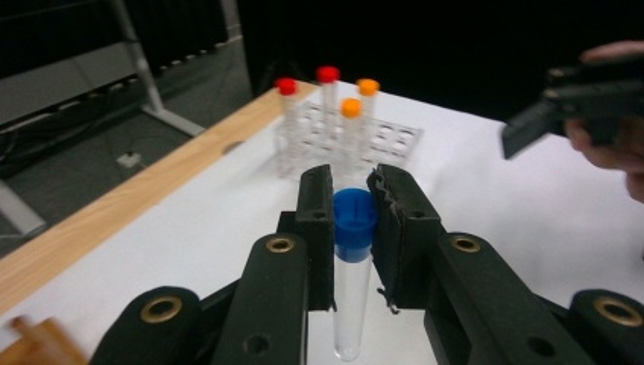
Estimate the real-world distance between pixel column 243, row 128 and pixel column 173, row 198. approx. 196 mm
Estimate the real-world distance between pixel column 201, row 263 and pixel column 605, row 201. approx. 461 mm
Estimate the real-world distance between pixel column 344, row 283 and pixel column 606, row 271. approx. 339 mm
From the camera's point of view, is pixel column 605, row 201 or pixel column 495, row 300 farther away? pixel column 605, row 201
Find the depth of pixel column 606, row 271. approx. 315 mm
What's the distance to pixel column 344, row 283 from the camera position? approx. 112 mm
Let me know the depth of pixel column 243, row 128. approx. 556 mm
